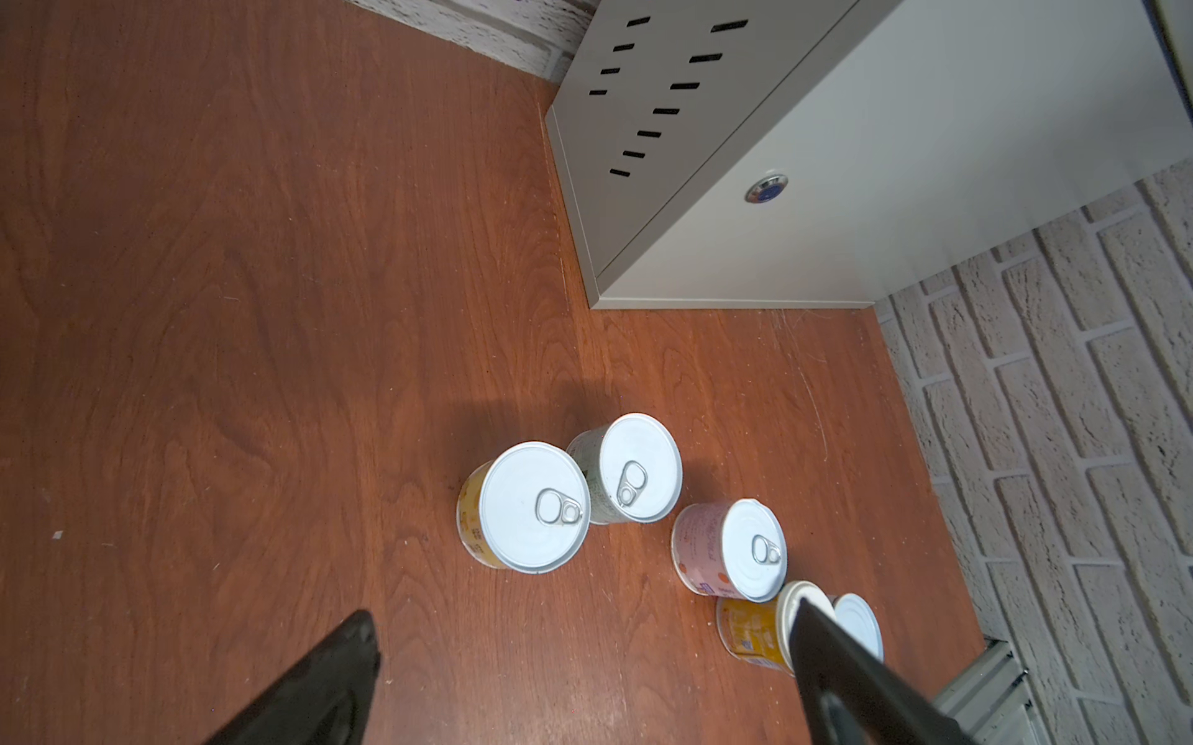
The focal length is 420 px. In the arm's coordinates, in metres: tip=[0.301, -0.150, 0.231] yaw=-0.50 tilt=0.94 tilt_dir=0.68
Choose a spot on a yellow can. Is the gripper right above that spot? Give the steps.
Yellow can: at (528, 511)
Going straight down, the gripper lands at: (424, 589)
Offset right in the picture ~ 0.047 m
Offset up in the picture ~ 0.043 m
Picture right, in the arm's axes = (cos(yaw), sin(yaw)) = (cos(-0.50), sin(-0.50)) = (0.878, -0.479)
Picture up, in the arm's axes = (-sin(yaw), cos(yaw)) = (0.479, 0.878)
Move = offset right * picture right + offset up * picture up = 0.047 * (0.878, -0.479) + 0.043 * (0.479, 0.878) = (0.062, 0.015) m
Goal = tip + move = (0.301, -0.150) + (0.062, 0.015) = (0.363, -0.135) m
Distance to move = sqrt(0.062**2 + 0.015**2) = 0.064 m
Lined up (within 0.02 m)? 0.064 >= 0.02, so no
